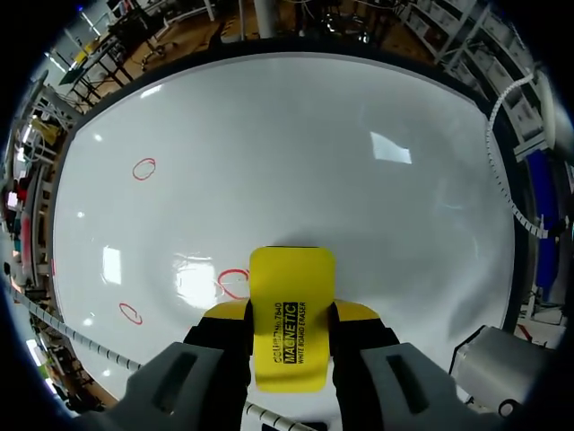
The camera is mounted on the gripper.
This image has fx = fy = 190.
Report the depth value at the surface at 206,116. No need to be exact.
16 centimeters

How far away from the viewer does the surface at 347,166 sit? No need to be exact.
15 centimeters

From this vantage point, how far off is the surface at 273,100? No need to be exact.
16 centimeters

